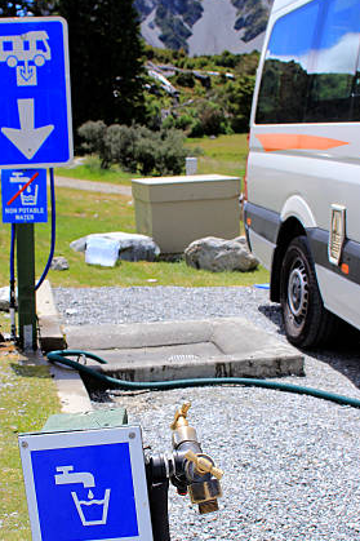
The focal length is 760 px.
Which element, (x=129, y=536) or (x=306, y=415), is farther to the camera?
(x=306, y=415)

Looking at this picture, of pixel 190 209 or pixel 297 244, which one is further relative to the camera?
pixel 190 209

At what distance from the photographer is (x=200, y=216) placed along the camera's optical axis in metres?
12.5

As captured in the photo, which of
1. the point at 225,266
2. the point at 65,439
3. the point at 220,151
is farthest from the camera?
the point at 220,151

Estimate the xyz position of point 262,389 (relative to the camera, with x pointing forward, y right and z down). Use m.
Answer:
(5.28, 0.58, 0.83)

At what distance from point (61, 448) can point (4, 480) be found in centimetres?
191

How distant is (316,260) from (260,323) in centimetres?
154

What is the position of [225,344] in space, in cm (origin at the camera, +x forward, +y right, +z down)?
(635, 38, 62)

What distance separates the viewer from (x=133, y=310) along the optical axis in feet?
26.2

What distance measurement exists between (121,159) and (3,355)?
19859 mm

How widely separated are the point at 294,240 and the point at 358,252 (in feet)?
4.68

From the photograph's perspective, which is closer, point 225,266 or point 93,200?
point 225,266

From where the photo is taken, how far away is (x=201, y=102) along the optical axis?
166ft

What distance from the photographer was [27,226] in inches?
227

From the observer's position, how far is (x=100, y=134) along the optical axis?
26133 mm

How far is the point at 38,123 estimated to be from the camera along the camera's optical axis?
5456mm

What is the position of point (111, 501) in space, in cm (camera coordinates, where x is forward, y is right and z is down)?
(187, -17, 58)

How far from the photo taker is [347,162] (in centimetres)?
545

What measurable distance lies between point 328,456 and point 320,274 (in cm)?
218

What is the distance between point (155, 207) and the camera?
40.0ft

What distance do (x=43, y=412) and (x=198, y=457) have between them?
2705 millimetres

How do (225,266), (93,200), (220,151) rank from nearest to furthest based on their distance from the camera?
(225,266), (93,200), (220,151)

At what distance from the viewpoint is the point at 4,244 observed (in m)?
11.0
